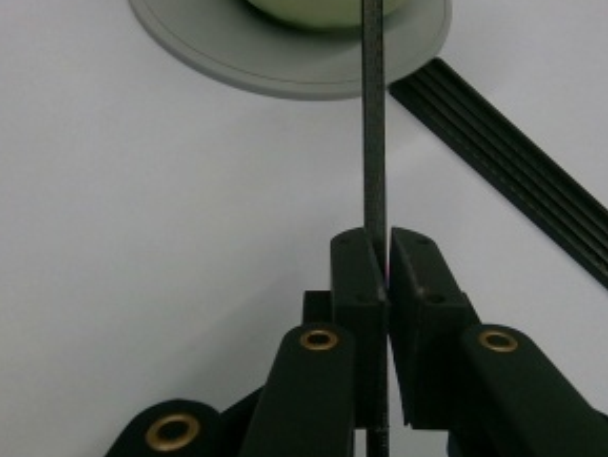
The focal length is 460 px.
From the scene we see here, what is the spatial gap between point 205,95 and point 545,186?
0.473 feet

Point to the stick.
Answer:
(375, 118)

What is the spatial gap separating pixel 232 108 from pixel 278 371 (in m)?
0.143

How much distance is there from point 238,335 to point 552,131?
0.165 meters

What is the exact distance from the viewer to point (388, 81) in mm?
198

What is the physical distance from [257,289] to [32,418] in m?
0.071

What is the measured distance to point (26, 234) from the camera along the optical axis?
0.154 metres

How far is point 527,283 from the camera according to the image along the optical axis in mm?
162

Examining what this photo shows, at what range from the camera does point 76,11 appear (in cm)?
20.5

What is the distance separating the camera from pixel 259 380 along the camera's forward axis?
13.9 centimetres

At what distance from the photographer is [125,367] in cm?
13.7

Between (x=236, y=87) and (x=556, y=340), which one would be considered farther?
(x=236, y=87)

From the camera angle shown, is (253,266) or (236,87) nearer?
(253,266)

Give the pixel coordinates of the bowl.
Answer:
(314,3)

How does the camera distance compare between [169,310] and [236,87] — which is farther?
[236,87]

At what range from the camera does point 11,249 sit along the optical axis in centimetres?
15.1

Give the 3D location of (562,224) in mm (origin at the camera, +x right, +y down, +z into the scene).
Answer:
(103, -2, 173)

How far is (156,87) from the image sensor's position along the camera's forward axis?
189 millimetres

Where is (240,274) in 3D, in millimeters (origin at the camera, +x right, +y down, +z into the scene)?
(-21, 15, 154)
